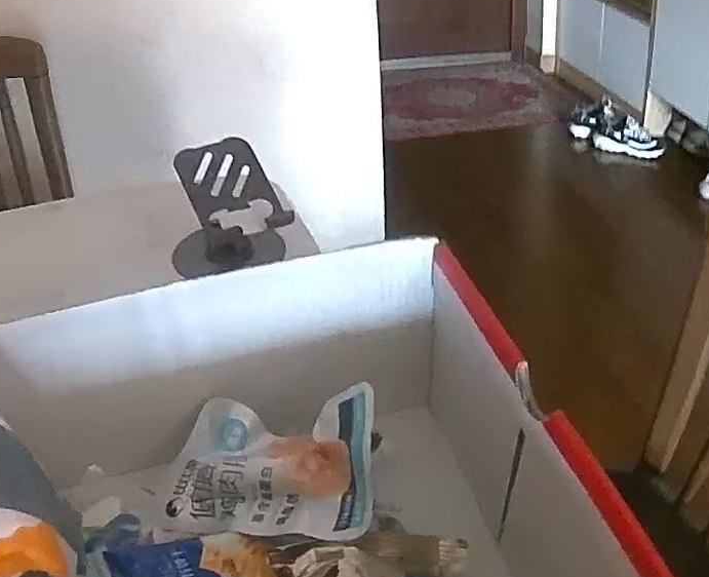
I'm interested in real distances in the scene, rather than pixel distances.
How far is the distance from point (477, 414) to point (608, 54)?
2.572 m

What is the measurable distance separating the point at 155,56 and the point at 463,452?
40.80 inches

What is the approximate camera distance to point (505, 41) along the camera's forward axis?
10.032ft

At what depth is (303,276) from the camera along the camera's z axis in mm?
352

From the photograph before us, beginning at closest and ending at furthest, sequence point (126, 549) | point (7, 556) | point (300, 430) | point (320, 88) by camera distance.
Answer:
point (7, 556) → point (126, 549) → point (300, 430) → point (320, 88)

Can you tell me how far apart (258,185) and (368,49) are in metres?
0.872

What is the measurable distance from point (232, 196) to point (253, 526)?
0.264 m

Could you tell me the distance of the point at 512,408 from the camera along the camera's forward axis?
0.991 feet

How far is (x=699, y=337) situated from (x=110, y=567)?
0.610 meters

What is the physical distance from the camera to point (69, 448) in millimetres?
360

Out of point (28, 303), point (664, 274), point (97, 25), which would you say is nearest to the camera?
point (28, 303)

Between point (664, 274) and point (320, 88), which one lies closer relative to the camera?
point (320, 88)

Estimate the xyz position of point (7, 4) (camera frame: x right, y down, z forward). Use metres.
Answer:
(-0.531, -0.478, 1.086)

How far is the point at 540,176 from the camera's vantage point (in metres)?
2.280

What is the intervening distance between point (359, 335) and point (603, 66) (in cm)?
258.2

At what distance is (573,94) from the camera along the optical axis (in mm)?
2779

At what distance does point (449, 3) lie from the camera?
290.2 centimetres

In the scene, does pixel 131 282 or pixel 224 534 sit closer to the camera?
pixel 224 534

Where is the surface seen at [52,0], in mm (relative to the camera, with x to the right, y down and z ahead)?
(-461, -480, 1107)

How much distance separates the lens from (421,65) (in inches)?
117.43

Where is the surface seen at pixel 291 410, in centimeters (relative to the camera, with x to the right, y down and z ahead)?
(-3.2, 6.3, 39.3)

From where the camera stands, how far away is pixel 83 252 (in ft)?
1.862

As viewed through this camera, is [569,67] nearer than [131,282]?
No
